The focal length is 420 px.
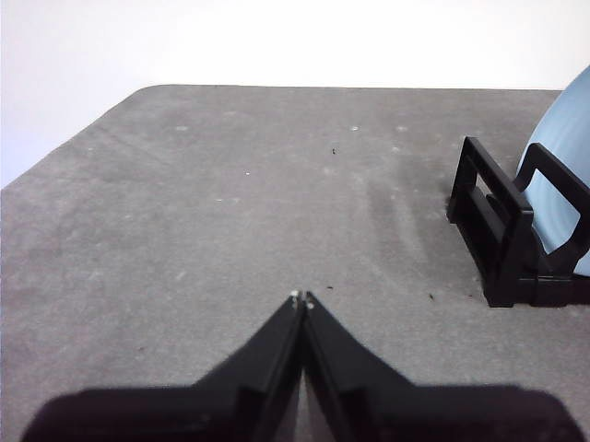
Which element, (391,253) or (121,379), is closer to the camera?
(121,379)

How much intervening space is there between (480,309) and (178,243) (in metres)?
0.242

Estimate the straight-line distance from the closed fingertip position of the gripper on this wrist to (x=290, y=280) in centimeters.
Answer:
18.5

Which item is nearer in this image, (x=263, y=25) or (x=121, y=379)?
(x=121, y=379)

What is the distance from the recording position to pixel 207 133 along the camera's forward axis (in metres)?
0.565

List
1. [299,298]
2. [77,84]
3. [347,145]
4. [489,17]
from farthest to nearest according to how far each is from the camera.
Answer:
1. [77,84]
2. [489,17]
3. [347,145]
4. [299,298]

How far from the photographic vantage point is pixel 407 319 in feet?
0.939

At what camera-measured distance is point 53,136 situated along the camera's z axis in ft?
2.693

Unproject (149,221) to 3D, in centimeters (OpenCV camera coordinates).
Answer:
(-13.9, 0.0, 38.5)

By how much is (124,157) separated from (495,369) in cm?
44.1

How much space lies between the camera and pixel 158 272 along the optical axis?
1.064 ft

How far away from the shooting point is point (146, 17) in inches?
27.60

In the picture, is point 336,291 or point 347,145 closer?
point 336,291

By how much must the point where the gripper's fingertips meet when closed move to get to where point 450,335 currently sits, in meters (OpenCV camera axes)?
(0.097, 0.048, 0.141)

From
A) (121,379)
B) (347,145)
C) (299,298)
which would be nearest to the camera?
(299,298)

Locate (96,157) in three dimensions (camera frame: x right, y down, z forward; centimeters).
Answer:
(-24.5, -7.7, 50.2)

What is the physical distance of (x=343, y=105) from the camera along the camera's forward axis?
0.664 metres

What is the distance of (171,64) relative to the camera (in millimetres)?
745

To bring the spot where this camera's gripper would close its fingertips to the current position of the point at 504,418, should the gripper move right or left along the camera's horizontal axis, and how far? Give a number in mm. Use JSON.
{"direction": "right", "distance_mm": 25}

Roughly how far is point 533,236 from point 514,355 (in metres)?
0.098

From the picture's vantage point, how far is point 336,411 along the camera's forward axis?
7.4cm

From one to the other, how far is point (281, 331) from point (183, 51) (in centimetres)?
73.6

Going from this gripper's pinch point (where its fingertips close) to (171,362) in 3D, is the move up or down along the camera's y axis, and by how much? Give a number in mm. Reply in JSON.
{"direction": "down", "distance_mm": 59}

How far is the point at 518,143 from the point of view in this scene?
1.766 feet

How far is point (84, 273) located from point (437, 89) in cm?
63.6

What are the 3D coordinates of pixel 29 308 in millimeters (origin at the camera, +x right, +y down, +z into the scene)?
(-188, 61, 291)

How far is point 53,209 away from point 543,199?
1.451ft
